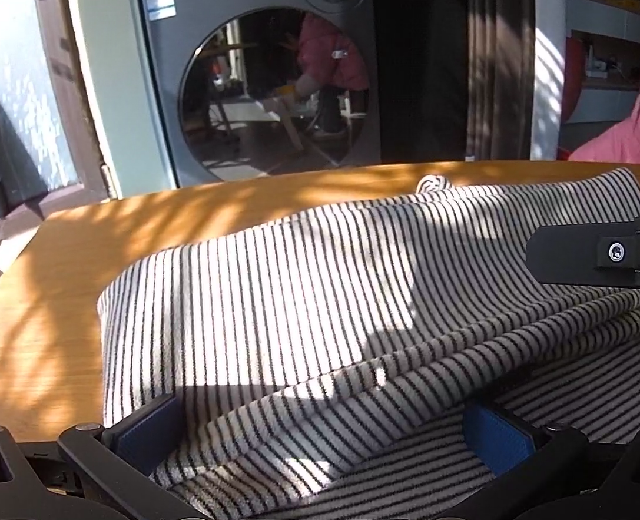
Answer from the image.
* **depth of the surface at (340, 449) (centimeters):** 12.7
* **the surface at (210, 29) distance from viewpoint (centimeters):** 95.9
* **point-to-point distance the surface at (259, 341)–the surface at (309, 168) (centimeters):** 114.1
